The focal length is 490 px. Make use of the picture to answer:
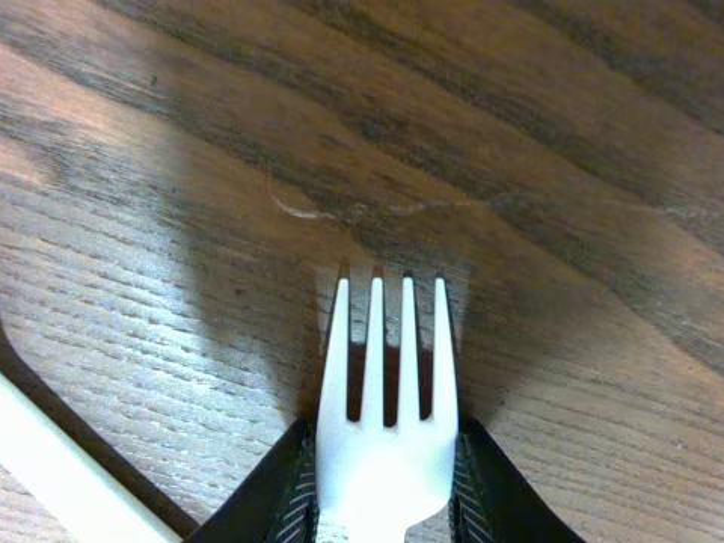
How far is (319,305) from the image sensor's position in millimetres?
83

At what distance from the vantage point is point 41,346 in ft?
0.29

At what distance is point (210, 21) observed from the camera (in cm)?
6.4

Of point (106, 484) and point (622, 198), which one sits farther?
point (106, 484)

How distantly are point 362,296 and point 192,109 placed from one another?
0.04 metres

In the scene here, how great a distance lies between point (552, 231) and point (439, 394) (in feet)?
0.11

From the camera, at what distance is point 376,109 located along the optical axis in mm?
68

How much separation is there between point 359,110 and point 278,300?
0.03 metres

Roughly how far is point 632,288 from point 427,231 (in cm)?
3.7

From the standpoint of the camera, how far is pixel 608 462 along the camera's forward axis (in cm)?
9.9

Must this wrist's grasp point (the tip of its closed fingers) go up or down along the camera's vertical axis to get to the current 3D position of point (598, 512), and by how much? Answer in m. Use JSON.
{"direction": "down", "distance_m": 0.019}

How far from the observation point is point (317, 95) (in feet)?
0.22

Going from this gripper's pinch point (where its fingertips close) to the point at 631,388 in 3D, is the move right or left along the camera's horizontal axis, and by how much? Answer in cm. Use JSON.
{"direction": "right", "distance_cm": 4.9}

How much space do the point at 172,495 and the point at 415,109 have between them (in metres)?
0.09

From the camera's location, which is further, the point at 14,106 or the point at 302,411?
the point at 302,411

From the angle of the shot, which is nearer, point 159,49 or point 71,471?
point 159,49

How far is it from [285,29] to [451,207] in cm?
3.4

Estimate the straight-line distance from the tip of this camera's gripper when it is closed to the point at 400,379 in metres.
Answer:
0.02

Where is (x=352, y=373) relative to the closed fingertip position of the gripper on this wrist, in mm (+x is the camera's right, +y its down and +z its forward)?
(-4, -16, -9)

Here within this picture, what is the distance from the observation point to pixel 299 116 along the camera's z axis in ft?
0.23

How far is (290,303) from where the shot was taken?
8.3cm

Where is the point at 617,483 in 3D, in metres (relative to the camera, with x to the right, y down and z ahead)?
(0.055, 0.045, 0.102)

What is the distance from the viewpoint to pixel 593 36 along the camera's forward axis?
64mm

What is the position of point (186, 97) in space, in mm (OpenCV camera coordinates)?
(-24, -24, 68)

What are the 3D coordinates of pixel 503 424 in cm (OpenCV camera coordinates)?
(2.8, 3.0, 9.5)
